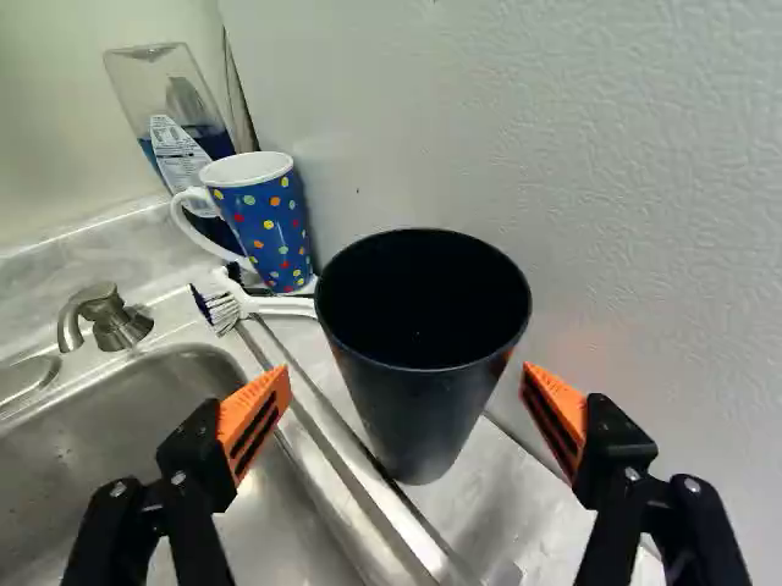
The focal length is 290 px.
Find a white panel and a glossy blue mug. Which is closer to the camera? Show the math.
White panel: pixel (634, 172), depth ≈ 10.5 cm
Glossy blue mug: pixel (263, 227), depth ≈ 29.7 cm
Compare the depths: 10.5 < 29.7
Closer: white panel
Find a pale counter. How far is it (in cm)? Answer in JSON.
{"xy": [496, 531], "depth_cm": 19.5}
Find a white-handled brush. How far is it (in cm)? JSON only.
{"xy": [227, 305], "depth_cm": 30.4}
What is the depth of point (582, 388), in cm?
16.7
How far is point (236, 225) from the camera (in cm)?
29.4
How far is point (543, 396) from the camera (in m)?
0.15
